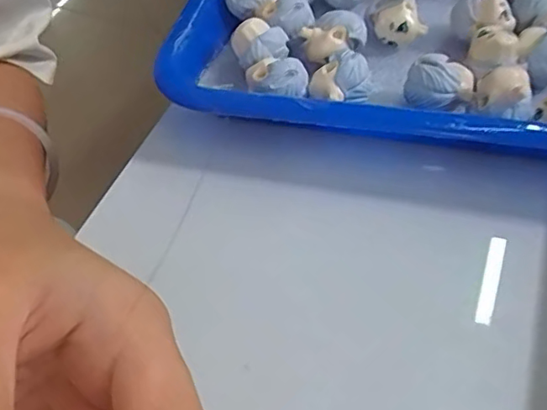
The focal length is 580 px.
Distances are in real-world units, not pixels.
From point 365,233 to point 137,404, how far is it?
12.6 cm

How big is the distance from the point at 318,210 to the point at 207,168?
0.051 metres

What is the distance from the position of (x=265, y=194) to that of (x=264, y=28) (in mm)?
75

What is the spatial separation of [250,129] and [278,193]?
0.029 m

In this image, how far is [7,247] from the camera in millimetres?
149

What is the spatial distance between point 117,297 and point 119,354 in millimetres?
17

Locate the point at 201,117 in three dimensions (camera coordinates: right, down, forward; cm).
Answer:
(-3.0, -3.6, 24.0)

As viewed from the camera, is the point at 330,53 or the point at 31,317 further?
the point at 330,53

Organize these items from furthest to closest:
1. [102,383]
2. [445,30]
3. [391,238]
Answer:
[445,30]
[391,238]
[102,383]

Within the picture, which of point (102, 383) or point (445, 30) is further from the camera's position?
point (445, 30)

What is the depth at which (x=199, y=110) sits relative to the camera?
24.1cm

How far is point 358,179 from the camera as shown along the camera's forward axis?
0.798 feet

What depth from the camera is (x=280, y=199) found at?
24.3 cm

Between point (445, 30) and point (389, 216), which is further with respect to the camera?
point (445, 30)

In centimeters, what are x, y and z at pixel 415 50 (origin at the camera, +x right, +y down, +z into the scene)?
(6.8, -7.3, 27.5)

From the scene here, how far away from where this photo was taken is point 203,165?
0.246m

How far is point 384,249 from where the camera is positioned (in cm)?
22.3

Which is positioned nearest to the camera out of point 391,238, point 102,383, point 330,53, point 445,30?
point 102,383

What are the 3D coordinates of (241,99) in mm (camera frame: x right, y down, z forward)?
(-13, -44, 241)

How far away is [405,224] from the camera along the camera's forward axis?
0.735 ft

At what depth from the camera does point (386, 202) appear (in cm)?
23.4

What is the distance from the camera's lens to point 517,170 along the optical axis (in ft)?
0.784
